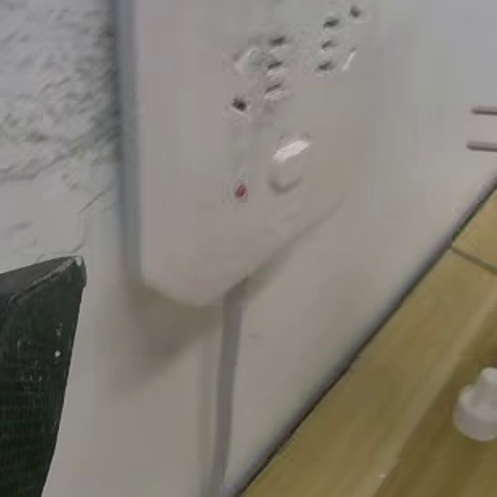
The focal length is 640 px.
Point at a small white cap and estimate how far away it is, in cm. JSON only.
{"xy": [480, 413], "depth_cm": 35.1}
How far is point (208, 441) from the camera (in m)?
0.283
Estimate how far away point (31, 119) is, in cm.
13.4
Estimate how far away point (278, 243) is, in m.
0.197
